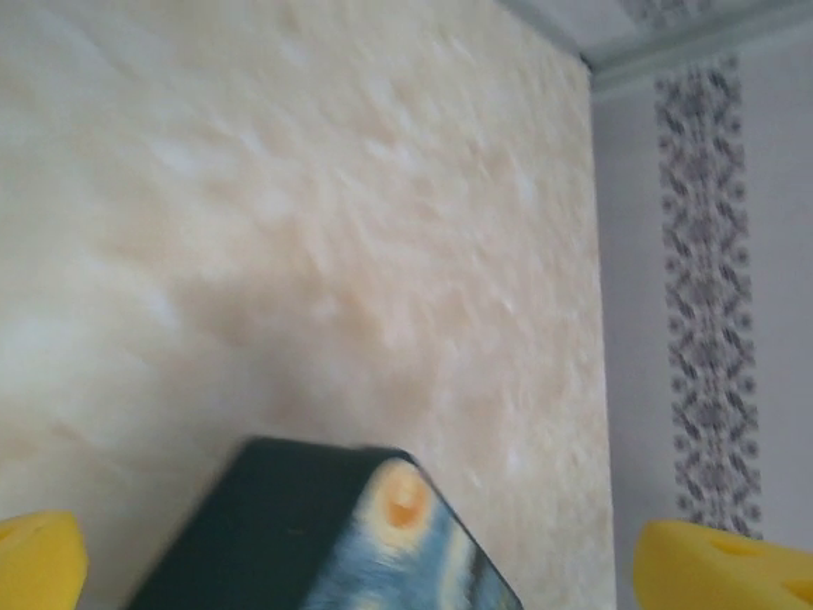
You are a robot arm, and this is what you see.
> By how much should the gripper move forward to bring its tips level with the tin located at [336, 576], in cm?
4.0
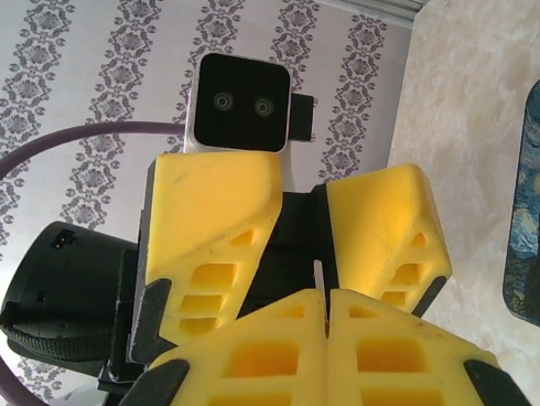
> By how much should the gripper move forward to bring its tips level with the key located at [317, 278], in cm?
6.3
